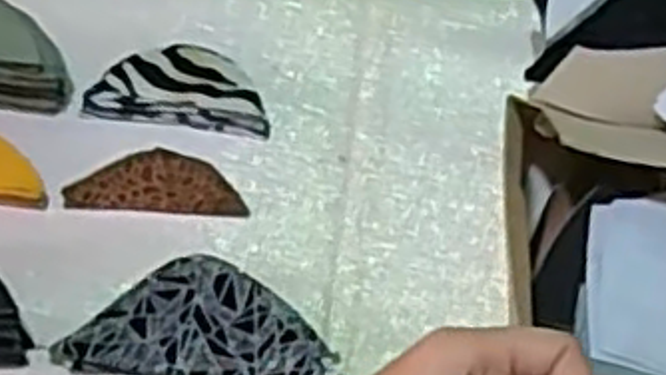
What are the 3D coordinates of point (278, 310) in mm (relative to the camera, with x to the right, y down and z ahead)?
(-30, 68, 663)

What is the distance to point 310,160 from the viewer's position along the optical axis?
0.743 metres

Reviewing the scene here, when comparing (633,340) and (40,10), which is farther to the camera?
(40,10)

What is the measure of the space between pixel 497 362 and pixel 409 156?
395 mm

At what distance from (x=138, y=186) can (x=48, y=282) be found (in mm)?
79

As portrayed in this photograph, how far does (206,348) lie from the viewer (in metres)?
0.656

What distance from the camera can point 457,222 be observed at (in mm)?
716

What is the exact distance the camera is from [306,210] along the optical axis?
722 millimetres

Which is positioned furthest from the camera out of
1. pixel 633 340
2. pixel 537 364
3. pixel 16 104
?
pixel 16 104

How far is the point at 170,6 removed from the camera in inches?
32.13

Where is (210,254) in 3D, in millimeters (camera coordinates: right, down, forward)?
(-71, 39, 701)

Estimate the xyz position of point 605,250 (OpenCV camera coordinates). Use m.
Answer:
(0.149, 0.034, 0.646)

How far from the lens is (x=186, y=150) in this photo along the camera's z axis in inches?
29.17

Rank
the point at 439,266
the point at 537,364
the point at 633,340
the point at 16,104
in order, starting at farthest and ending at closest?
1. the point at 16,104
2. the point at 439,266
3. the point at 633,340
4. the point at 537,364

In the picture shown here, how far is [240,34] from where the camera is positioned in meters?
0.798

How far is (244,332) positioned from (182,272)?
5.5 centimetres

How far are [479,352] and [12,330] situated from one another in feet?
1.238

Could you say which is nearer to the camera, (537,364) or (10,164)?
(537,364)

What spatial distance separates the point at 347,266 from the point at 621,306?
0.162 m

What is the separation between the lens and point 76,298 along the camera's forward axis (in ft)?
2.237

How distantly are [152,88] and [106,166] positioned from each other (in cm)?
6.0

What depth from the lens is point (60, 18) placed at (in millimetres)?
797

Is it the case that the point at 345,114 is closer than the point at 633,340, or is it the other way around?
the point at 633,340
